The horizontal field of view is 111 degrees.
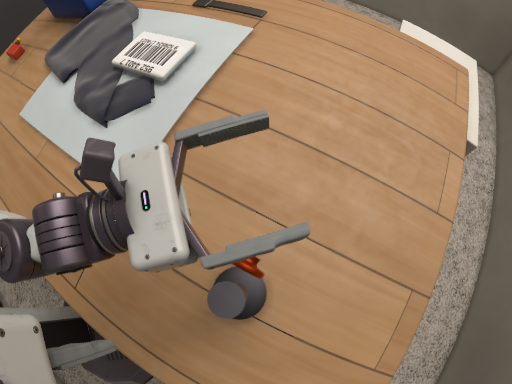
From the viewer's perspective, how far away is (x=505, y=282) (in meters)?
0.787

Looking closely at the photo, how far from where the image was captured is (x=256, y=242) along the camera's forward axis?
208 mm

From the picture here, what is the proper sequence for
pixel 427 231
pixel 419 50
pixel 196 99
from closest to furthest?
pixel 427 231, pixel 196 99, pixel 419 50

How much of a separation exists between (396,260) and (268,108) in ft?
1.269

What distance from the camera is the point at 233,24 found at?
61.4 centimetres

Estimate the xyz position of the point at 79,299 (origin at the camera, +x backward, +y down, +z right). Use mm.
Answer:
(-418, 215, -353)

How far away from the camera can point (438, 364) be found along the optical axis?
90.0 centimetres

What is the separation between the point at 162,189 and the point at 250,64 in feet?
1.537

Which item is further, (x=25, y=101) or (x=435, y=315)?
(x=435, y=315)

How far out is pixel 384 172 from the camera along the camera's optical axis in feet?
1.545

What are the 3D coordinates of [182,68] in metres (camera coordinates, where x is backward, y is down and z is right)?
(-0.568, -0.294, -0.175)

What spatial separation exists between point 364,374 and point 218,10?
0.956 metres

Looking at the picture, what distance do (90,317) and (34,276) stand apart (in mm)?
252

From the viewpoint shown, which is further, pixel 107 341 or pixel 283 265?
pixel 283 265

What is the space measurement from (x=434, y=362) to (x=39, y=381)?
149.4 cm

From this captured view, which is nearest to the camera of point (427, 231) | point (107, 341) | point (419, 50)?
point (107, 341)

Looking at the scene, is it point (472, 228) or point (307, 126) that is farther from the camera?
point (472, 228)

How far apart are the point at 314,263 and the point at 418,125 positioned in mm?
384

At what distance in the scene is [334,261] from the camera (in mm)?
425

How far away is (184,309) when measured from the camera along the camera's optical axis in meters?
0.411

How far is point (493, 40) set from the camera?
1.201 metres

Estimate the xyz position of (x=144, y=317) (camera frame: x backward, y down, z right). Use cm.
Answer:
(-40.7, 22.4, -19.9)

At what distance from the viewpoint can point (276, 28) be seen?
612 millimetres
